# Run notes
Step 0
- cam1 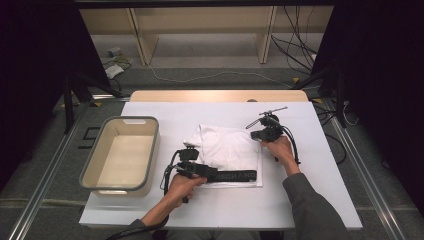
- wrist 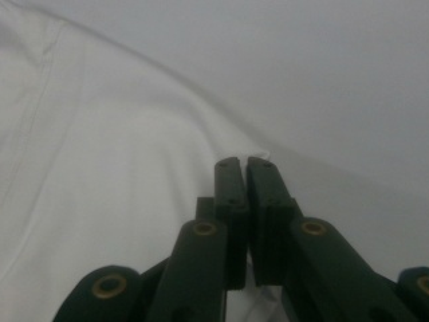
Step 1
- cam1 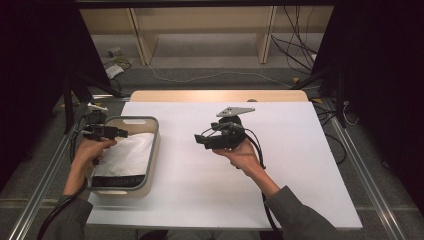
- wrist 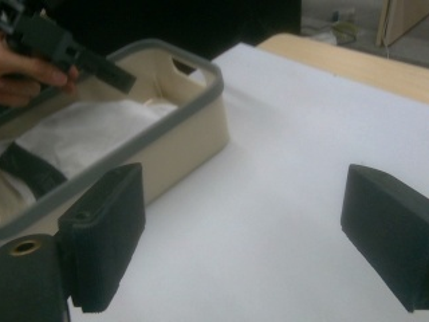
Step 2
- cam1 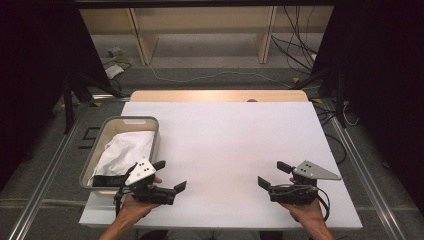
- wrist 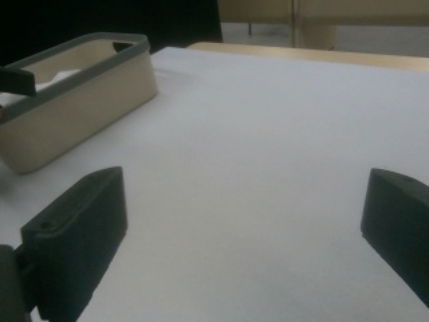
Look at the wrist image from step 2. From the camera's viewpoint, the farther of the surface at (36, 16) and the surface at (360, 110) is the surface at (36, 16).
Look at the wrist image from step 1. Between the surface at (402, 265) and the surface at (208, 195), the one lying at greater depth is the surface at (208, 195).
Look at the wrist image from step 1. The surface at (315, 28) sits 188 centimetres from the camera.
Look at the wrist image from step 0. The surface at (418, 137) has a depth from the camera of 12 centimetres.
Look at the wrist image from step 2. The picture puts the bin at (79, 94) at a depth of 38 centimetres.
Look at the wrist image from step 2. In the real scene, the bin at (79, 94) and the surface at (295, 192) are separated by 30 centimetres, point to point.
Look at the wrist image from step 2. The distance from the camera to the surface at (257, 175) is 29 centimetres.
